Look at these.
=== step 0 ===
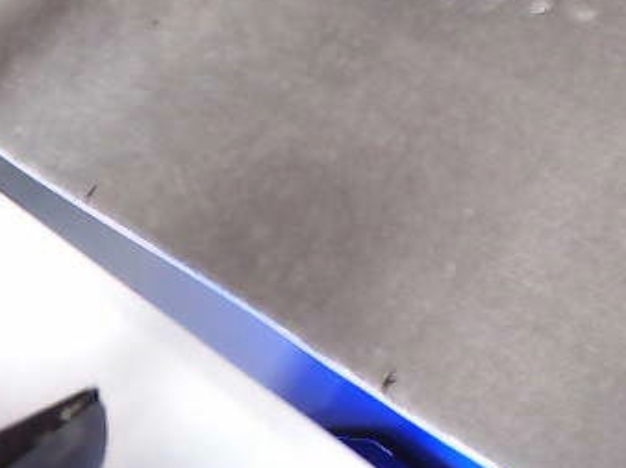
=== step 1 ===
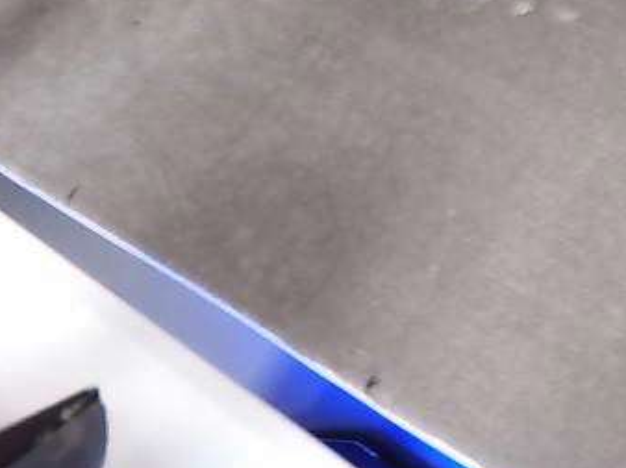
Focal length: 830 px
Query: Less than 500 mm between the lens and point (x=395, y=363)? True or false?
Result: True.
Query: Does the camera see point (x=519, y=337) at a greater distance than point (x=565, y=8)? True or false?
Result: False.
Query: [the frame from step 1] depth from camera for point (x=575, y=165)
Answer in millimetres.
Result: ~400 mm.
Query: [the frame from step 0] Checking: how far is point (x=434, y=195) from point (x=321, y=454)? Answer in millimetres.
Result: ~140 mm.
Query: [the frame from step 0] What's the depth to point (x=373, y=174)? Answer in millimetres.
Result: ~440 mm.
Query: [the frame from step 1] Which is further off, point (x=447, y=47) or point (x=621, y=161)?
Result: Point (x=447, y=47).
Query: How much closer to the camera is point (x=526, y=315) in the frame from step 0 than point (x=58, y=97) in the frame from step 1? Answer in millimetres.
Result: 148 mm.
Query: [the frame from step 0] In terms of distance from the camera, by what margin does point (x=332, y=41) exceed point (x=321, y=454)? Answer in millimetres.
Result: ~97 mm.
